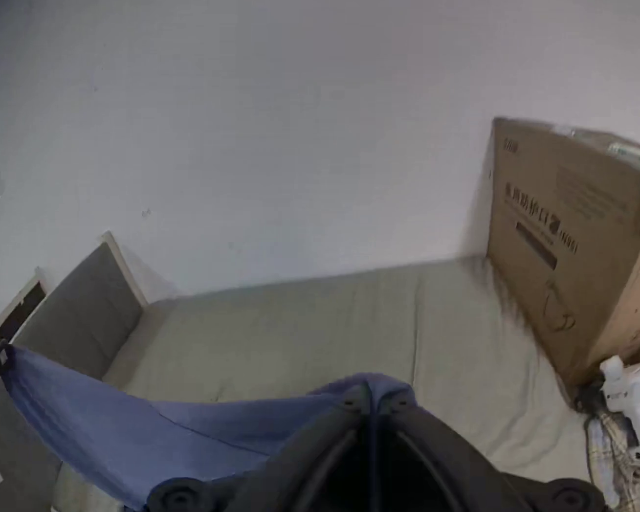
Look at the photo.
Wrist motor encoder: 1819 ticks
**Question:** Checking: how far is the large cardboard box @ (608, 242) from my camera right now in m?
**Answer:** 0.303 metres.

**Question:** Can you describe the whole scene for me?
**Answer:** A dark gripper holds a stretch of blue-purple fabric in front of a beige, cloth-covered surface that looks like a bed or sofa. A brown cardboard box stands on the right and a grey padded panel is on the left. Behind them is a plain, pale wall.

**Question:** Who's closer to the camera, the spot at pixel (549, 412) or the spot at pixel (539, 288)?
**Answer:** The spot at pixel (549, 412).

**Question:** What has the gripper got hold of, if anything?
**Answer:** It is holding a piece of blue-purple fabric.

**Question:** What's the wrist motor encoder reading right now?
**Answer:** 1819 ticks

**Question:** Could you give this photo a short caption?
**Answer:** Gripper holding cloth above a bed

